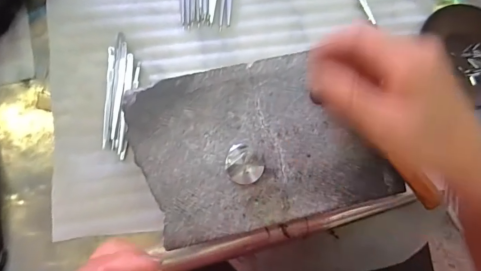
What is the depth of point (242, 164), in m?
0.292
